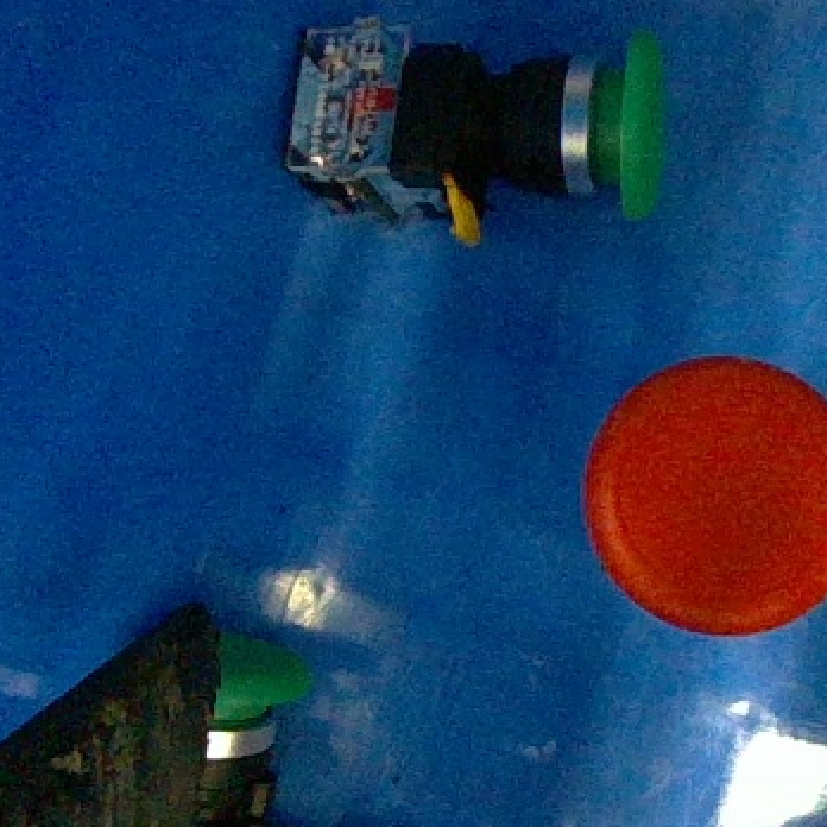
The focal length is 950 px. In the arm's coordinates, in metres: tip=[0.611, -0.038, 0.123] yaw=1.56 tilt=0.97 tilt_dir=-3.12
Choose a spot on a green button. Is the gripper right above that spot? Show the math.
Green button: pixel (514, 120)
Going straight down, the gripper lands at: (563, 753)
Offset right in the image ≈ -0.011 m
Offset up in the image ≈ 0.115 m
Image right, in the arm's axes = (cos(yaw), sin(yaw)) = (cos(1.56), sin(1.56)) = (0.011, 1.000)
Image up, in the arm's axes = (-sin(yaw), cos(yaw)) = (-1.000, 0.011)
Move = offset right · image right + offset up · image up = -0.011 · (0.011, 1.000) + 0.115 · (-1.000, 0.011) = (-0.115, -0.010) m
Target = tip + move = (0.611, -0.038) + (-0.115, -0.010) = (0.496, -0.048) m
Distance to move = √((-0.115)² + (-0.010)²) = 0.115 m
Lined up (within 0.02 m)? 0.115 ≥ 0.02, so no
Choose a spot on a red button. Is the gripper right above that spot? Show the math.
Red button: pixel (728, 493)
Going straight down, the gripper lands at: (563, 753)
Offset right in the image ≈ 0.020 m
Offset up in the image ≈ 0.021 m
Image right, in the arm's axes = (cos(yaw), sin(yaw)) = (cos(1.56), sin(1.56)) = (0.011, 1.000)
Image up, in the arm's axes = (-sin(yaw), cos(yaw)) = (-1.000, 0.011)
Move = offset right · image right + offset up · image up = 0.020 · (0.011, 1.000) + 0.021 · (-1.000, 0.011) = (-0.021, 0.020) m
Target = tip + move = (0.611, -0.038) + (-0.021, 0.020) = (0.590, -0.018) m
Distance to move = √((-0.021)² + 0.020²) = 0.029 m
Lined up (within 0.02 m)? 0.029 ≥ 0.02, so no
